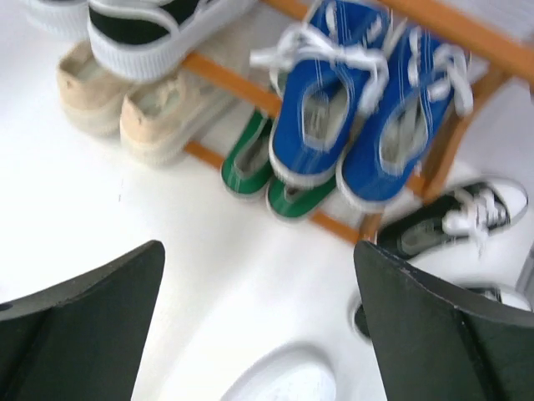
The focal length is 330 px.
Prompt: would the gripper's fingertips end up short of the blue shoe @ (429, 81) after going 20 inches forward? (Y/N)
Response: N.

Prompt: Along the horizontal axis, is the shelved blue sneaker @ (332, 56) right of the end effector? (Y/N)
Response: Y.

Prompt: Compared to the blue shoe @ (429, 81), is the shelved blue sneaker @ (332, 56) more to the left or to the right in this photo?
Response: Left.

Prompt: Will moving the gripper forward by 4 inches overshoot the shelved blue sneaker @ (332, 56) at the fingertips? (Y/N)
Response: N.

